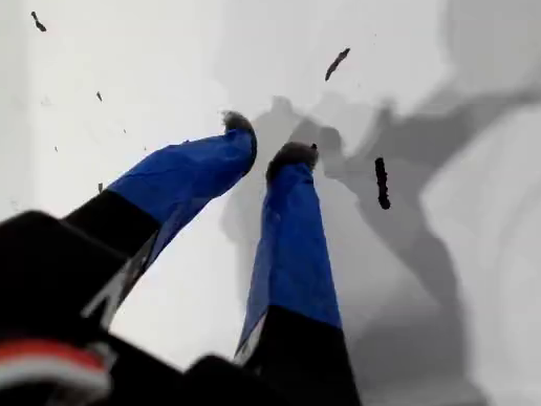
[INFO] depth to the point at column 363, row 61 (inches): 6.5
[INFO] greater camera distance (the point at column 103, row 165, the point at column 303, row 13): point at column 103, row 165
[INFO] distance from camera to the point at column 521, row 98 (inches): 5.8
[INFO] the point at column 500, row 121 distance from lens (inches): 6.0
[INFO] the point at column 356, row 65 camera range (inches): 6.5
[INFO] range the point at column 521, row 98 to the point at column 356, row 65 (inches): 2.0
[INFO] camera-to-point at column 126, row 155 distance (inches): 8.4
